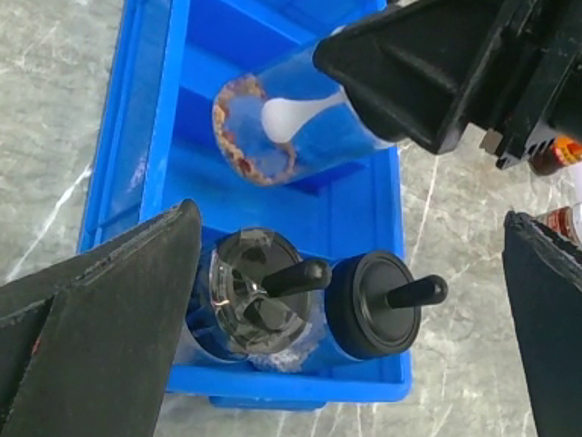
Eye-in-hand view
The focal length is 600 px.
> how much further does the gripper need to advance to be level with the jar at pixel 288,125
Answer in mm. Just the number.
109
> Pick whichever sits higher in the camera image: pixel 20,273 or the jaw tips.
the jaw tips
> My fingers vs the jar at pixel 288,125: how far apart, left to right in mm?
left by 36
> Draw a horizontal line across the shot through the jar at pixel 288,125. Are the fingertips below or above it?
below
